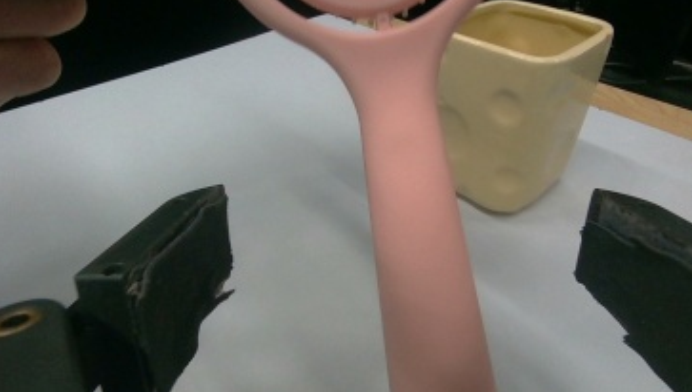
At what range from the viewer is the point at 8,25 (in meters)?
0.106

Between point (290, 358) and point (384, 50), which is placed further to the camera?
point (290, 358)

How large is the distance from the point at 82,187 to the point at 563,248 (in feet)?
1.131

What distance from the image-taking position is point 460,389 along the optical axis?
10.2cm

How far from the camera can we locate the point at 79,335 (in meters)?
0.064

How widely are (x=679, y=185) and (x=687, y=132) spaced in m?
0.123

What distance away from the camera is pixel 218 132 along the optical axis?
1.224 feet

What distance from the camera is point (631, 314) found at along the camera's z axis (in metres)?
0.077

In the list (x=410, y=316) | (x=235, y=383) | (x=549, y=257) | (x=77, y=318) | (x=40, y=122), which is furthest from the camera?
(x=40, y=122)

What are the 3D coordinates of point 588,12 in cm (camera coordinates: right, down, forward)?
(97.7, -74.3, 160.7)

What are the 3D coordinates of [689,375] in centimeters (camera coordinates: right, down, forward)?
(5.5, 2.9, 6.5)

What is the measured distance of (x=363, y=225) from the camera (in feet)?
0.900

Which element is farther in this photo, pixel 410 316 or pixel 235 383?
pixel 235 383

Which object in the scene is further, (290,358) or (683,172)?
(683,172)

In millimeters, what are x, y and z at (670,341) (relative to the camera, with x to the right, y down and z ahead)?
(55, 25, 68)

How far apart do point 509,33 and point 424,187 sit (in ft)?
0.731

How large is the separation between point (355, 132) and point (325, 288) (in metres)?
0.163

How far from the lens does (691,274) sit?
6.3 cm

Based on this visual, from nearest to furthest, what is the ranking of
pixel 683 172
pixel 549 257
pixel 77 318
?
pixel 77 318 < pixel 549 257 < pixel 683 172

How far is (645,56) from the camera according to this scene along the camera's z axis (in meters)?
1.447

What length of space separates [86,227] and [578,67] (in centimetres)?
32.2

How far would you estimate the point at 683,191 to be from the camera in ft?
0.920

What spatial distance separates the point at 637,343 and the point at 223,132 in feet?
1.145
